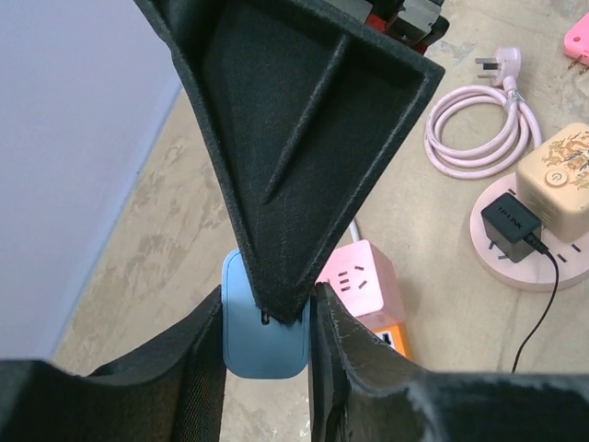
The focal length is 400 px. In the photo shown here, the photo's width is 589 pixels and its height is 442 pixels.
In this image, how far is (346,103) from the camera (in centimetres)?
10.1

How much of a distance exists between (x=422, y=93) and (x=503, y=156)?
0.340 metres

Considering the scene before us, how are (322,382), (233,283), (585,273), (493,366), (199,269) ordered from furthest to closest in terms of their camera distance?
(199,269), (493,366), (585,273), (233,283), (322,382)

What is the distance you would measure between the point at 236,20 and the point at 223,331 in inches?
3.30

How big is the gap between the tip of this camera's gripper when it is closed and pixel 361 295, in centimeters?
16.7

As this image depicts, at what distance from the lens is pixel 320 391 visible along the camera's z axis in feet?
0.303

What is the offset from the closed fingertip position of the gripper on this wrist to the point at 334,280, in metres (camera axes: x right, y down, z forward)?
(0.039, 0.022, 0.170)

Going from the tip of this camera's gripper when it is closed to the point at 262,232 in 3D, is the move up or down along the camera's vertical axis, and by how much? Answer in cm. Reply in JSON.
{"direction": "up", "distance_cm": 2.2}

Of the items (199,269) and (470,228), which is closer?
(470,228)

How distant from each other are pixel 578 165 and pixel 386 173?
19.3 centimetres

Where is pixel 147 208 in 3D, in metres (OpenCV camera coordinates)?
(-0.228, -0.019, 0.616)

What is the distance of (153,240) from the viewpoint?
581 mm

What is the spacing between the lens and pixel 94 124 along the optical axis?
0.620 meters

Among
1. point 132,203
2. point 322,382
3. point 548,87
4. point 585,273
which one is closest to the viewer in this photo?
point 322,382

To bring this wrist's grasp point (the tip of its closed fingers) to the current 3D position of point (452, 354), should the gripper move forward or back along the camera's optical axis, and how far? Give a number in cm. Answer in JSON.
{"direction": "forward", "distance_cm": 19.1}

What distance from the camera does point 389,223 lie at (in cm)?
41.2

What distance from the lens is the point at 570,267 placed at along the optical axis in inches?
11.66

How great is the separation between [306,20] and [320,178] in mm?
38

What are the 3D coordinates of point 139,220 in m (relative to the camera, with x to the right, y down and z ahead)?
(-0.241, -0.001, 0.615)

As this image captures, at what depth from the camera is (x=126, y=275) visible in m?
0.580

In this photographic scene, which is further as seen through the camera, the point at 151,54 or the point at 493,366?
the point at 151,54

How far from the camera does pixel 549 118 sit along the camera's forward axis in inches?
14.65

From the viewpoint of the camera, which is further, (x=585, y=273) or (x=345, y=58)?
(x=585, y=273)

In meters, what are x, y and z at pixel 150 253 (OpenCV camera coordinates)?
(-0.209, 0.047, 0.573)

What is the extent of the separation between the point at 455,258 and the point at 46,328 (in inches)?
24.17

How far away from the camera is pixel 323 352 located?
0.091 meters

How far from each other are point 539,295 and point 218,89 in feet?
1.076
